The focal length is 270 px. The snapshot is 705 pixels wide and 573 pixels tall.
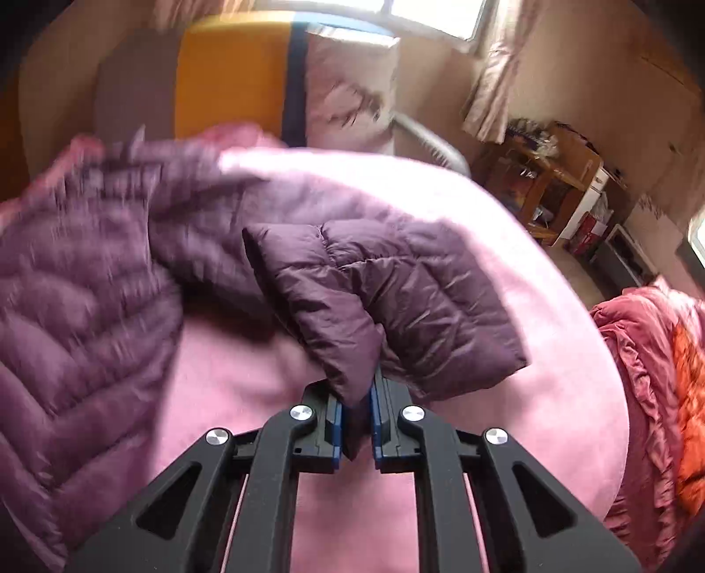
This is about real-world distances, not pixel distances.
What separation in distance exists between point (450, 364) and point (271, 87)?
93.1 centimetres

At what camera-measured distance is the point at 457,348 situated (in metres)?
0.11

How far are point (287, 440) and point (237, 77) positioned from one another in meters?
0.96

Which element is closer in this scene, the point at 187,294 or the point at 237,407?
the point at 237,407

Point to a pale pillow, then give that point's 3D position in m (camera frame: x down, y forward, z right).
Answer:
(352, 97), at (-0.595, 0.653, 0.001)

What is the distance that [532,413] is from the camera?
135 millimetres

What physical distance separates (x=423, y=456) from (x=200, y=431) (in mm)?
97

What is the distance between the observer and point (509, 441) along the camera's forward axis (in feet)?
0.19

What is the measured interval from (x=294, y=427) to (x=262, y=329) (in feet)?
0.28

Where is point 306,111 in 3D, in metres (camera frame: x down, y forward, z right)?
(-0.585, 0.708, -0.146)

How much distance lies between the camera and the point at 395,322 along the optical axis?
114mm

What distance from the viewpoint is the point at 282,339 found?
0.14 meters

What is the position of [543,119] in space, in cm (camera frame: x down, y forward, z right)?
(-121.4, 120.7, 130.5)

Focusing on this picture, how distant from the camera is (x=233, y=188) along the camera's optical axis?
0.550ft

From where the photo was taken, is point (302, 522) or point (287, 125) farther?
point (287, 125)

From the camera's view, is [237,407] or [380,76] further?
[380,76]

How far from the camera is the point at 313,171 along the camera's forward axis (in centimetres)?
27.7

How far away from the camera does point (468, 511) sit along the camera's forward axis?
39 mm
